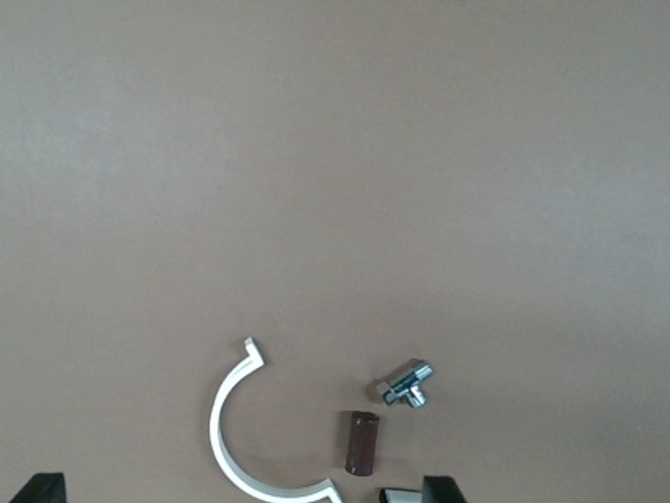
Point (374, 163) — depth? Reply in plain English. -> It's 24.7in away.
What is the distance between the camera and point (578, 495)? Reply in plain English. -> Estimated at 26.4in.
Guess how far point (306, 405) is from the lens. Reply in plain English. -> 24.9in or so.
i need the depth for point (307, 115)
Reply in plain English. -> 24.3in or so.
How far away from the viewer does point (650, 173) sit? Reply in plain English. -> 26.0in, roughly.
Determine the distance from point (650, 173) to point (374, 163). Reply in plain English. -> approx 11.3in
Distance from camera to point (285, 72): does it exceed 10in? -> yes
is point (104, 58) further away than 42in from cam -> no
